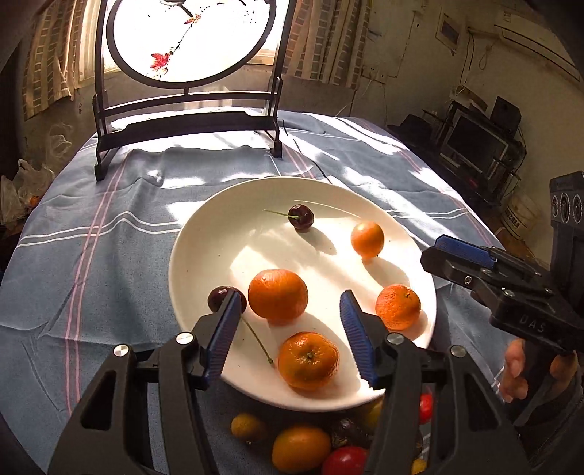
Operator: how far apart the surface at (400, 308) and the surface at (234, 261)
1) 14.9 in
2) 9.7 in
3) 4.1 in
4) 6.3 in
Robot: 4
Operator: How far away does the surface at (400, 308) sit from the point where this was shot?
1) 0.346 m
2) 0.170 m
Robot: 2
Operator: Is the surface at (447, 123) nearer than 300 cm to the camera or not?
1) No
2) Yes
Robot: 2
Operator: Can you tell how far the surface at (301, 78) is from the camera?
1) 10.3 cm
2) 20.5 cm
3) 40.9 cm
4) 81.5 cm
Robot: 4
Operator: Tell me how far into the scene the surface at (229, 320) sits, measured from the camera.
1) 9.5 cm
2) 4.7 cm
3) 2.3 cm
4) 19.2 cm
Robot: 1
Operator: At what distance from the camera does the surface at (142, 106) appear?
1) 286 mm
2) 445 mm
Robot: 1
